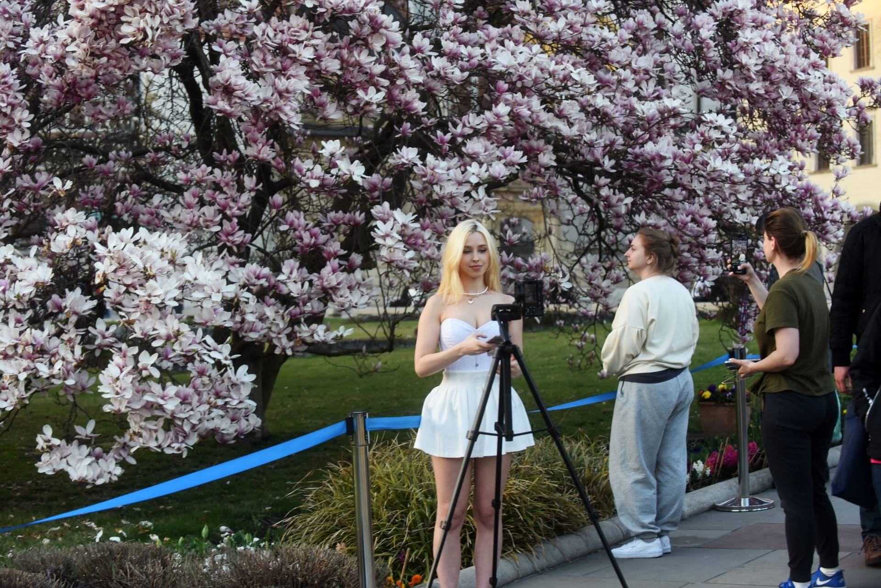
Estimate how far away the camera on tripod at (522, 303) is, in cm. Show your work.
Edges: (491, 310), (544, 310)
Real span ≈ 24.6 cm
Apparent span = 544 - 491 = 53 px
Focal length ≈ 1050 px
Distance from the camera = focal length · real span / apparent span = 1050 · 24.6 / 53 = 487.4 cm
